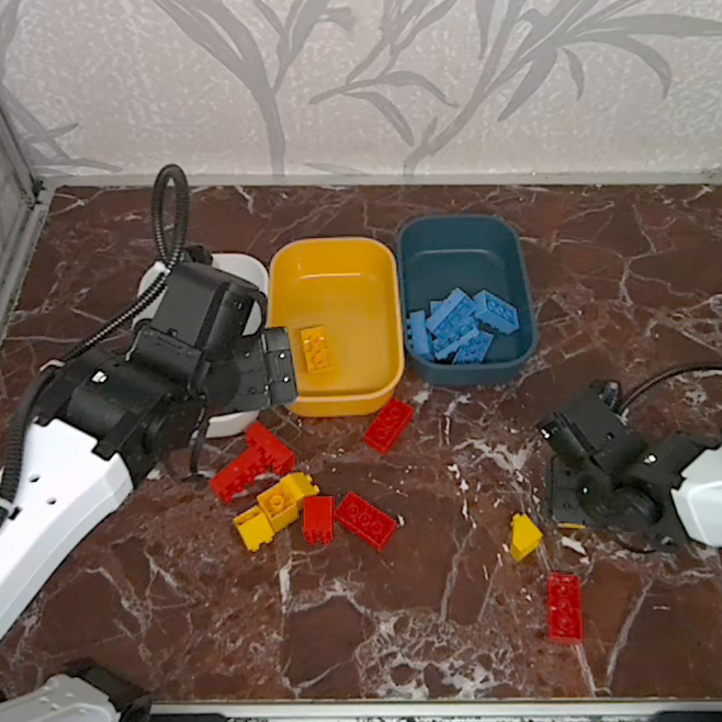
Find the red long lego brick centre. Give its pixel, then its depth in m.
(356, 512), 0.889 m
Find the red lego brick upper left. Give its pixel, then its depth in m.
(264, 453), 0.919 m
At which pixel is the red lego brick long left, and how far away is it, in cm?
(233, 480), 90.3 cm
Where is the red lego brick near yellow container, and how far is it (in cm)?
(396, 415), 96.1 cm
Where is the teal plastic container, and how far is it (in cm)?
(440, 255), 113.2 cm
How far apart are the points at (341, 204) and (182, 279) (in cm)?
64.8
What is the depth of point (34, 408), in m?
0.507
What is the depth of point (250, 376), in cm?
68.9
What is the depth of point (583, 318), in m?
1.073
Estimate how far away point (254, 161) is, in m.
1.246
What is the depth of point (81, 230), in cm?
117.7
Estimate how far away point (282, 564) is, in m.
0.868
